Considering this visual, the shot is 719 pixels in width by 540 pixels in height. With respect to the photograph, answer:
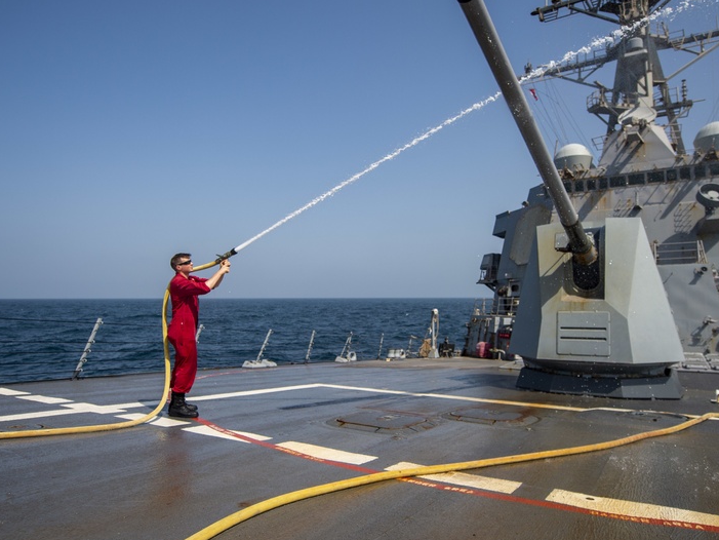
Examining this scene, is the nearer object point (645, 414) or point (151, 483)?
point (151, 483)

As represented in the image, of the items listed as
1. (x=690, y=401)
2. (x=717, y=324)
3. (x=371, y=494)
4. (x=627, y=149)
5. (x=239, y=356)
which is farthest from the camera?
(x=239, y=356)

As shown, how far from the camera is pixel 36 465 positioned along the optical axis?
138 inches

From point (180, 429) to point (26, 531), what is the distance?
7.13ft

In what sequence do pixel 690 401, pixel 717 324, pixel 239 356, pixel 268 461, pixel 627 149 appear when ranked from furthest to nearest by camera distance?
pixel 239 356 → pixel 627 149 → pixel 717 324 → pixel 690 401 → pixel 268 461

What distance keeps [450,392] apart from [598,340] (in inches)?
84.9

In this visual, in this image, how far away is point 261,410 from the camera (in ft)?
18.3

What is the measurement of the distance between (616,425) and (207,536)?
3.98 meters

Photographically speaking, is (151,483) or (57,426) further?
(57,426)

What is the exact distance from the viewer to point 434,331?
16218mm

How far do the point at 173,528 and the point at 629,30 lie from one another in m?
23.9

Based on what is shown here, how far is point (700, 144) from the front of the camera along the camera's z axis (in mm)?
15825

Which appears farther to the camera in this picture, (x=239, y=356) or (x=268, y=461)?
(x=239, y=356)

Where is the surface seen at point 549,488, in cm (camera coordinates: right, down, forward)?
(116, 133, 289)

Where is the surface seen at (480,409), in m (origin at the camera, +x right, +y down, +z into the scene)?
(1.40, 1.59, 5.51)

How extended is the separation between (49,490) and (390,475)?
192 cm

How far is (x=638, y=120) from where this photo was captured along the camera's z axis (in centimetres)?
1692

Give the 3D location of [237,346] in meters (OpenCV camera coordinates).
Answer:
(-6.88, 4.44, 29.73)

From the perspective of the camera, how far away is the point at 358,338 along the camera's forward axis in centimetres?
3659

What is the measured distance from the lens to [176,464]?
3.50 meters

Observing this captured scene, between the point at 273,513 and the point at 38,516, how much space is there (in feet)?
3.66

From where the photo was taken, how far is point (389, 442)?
13.2 ft

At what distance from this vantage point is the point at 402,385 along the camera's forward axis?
778 cm
